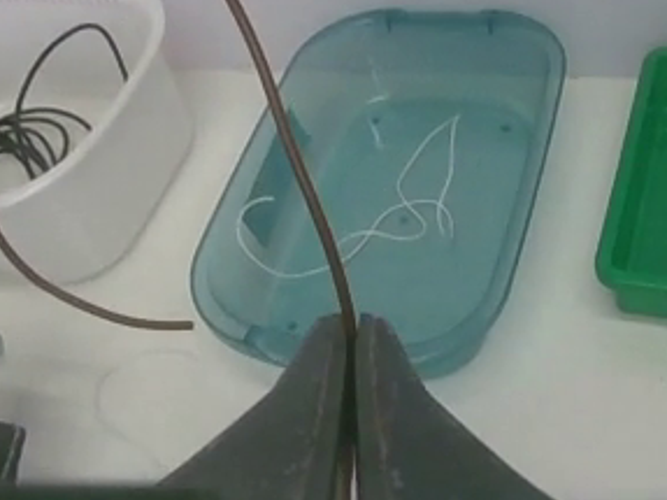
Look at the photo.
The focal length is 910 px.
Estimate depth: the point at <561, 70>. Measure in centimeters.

76.4 centimeters.

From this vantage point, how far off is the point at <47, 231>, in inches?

30.5 inches.

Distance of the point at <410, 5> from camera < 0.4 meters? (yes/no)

No.

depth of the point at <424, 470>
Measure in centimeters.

8.6 centimeters.

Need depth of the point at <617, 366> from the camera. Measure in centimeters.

67.5 centimeters.

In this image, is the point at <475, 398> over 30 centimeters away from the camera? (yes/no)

Yes.

